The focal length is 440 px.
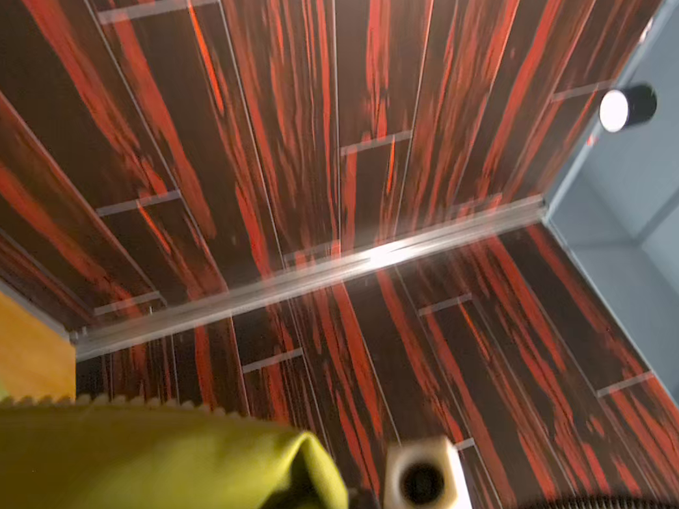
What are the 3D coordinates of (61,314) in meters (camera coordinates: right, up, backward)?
(-0.461, -0.094, -0.721)

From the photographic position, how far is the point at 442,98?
60.8 cm

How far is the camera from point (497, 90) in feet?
2.064

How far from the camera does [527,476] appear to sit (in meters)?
0.670

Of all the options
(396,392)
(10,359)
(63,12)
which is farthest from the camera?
(396,392)

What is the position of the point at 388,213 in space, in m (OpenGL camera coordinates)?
(0.090, 0.068, -0.794)

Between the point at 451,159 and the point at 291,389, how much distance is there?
0.451 metres

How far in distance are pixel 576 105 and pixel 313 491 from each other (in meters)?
0.779

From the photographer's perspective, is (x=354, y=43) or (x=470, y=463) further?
(x=470, y=463)

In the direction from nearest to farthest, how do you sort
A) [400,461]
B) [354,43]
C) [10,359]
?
[400,461] < [354,43] < [10,359]

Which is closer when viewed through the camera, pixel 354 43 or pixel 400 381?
pixel 354 43

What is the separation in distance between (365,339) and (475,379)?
0.650 ft

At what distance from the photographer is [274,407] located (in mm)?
732

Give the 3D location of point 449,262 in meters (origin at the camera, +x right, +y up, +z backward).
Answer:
(0.221, -0.016, -0.881)

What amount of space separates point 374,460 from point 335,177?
420mm

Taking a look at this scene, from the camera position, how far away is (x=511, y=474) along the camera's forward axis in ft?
2.204

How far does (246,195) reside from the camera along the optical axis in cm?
63.9

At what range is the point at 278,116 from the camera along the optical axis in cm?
54.5

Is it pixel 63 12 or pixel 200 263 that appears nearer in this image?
pixel 63 12

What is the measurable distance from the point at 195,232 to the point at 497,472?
580 millimetres

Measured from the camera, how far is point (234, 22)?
0.441 metres

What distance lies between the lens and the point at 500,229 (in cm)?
91.5

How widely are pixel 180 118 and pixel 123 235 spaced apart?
0.212 m
